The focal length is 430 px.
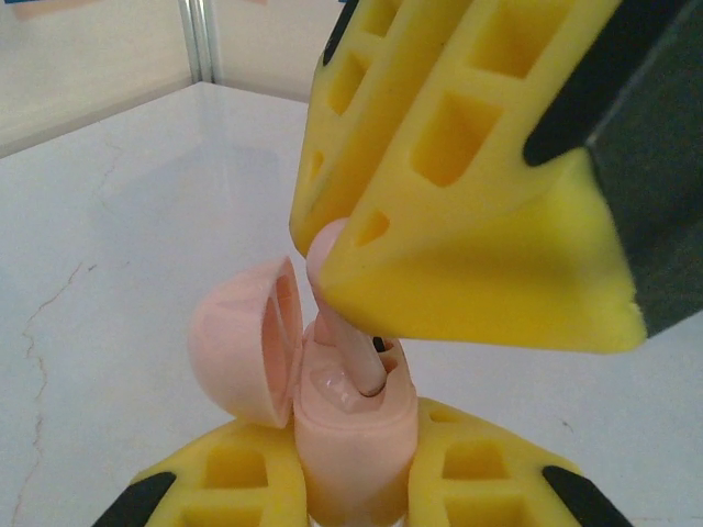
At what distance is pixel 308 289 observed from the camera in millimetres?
318

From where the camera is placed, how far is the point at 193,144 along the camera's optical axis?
19.76 inches

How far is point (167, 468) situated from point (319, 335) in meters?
0.031

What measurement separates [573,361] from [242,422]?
266mm

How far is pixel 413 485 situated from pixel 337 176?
0.153 feet

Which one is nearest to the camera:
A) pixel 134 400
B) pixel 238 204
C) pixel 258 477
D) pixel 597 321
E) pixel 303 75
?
pixel 597 321

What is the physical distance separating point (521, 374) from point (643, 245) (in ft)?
0.822

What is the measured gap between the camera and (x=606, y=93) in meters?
0.034

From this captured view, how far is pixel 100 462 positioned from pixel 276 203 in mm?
258

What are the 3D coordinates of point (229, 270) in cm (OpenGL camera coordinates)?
(-9.5, -0.7, -33.1)

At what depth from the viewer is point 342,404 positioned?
6.6cm

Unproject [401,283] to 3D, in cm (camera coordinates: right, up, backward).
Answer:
(0.6, -0.3, -5.1)

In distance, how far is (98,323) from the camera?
0.282m

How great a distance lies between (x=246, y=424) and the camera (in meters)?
0.073

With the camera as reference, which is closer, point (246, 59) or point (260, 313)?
point (260, 313)

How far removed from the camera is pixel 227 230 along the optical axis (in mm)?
373

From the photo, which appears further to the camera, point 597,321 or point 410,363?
point 410,363

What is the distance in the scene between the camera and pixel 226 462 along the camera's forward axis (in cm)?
6.8

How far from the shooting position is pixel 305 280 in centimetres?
32.6

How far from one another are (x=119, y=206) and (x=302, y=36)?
0.400 metres

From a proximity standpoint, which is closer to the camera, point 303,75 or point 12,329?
point 12,329

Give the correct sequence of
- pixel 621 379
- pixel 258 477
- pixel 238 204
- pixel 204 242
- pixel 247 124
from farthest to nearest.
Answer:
pixel 247 124 → pixel 238 204 → pixel 204 242 → pixel 621 379 → pixel 258 477

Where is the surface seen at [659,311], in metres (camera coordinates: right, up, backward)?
(0.036, -0.006, -0.051)
